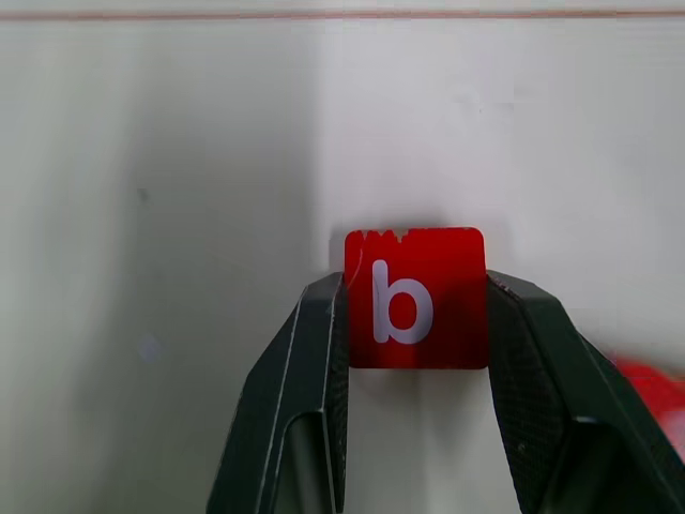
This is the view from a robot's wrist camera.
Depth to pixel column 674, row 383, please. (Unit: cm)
8.9 cm
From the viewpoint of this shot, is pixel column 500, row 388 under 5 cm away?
No
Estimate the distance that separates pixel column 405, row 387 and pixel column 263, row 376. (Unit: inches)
2.0 in
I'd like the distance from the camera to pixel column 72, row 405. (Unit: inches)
4.1 in
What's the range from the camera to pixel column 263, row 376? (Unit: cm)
6.6 cm
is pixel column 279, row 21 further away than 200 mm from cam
No
